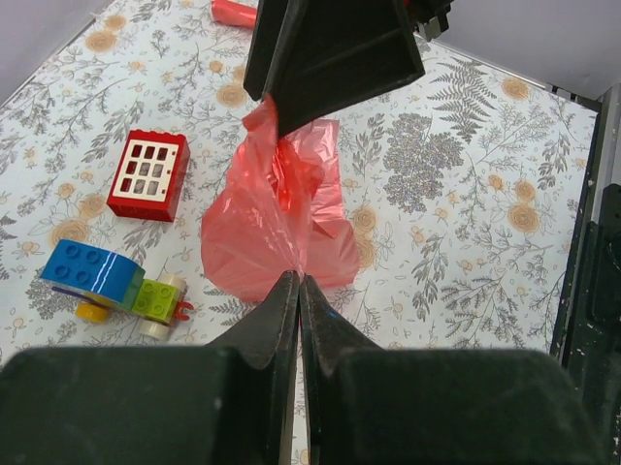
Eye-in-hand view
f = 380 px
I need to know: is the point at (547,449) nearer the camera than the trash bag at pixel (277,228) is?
Yes
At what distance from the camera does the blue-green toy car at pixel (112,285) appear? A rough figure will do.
274 millimetres
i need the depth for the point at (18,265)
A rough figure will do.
392 millimetres
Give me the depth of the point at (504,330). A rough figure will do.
413 millimetres
